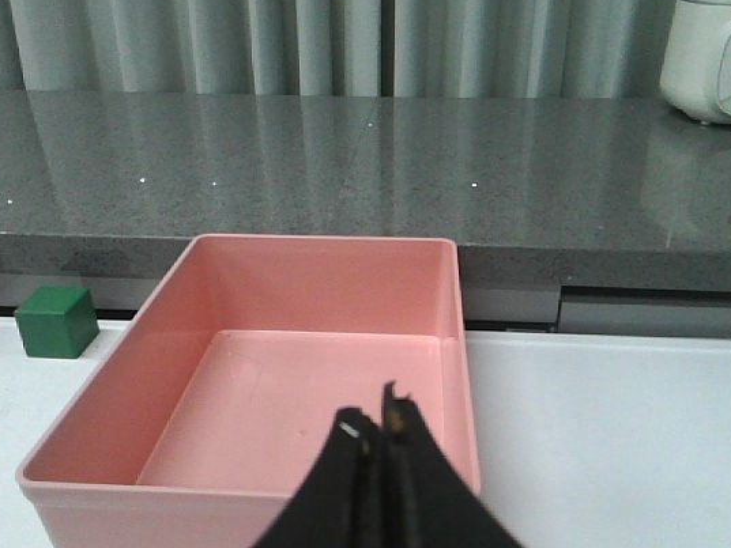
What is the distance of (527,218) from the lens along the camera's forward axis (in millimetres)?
672

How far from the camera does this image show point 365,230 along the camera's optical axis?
651 millimetres

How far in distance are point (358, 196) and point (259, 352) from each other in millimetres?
218

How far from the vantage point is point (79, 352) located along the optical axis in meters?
0.627

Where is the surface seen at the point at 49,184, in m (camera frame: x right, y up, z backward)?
(-0.361, 0.103, -0.771)

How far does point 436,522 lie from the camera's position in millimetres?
77

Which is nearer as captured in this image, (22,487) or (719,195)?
(22,487)

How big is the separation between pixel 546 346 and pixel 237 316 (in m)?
0.296

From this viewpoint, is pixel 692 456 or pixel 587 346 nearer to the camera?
pixel 692 456

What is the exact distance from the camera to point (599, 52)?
1150 mm

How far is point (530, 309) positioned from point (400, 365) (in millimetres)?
148

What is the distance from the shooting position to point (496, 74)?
3.867 ft

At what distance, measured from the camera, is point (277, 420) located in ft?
1.744

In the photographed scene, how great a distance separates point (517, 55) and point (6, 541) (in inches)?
40.83

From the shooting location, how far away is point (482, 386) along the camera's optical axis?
0.578 meters

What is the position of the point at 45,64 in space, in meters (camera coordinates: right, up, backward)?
(-0.577, 0.378, -1.220)

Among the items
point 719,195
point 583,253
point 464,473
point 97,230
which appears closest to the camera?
point 464,473

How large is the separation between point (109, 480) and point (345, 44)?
3.048 feet

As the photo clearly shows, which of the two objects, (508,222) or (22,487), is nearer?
(22,487)

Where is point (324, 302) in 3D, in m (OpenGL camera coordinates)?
(-0.039, -0.027, -0.632)

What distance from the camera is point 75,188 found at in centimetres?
75.7

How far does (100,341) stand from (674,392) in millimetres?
522

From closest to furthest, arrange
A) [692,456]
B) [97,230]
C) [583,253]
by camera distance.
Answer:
1. [692,456]
2. [583,253]
3. [97,230]
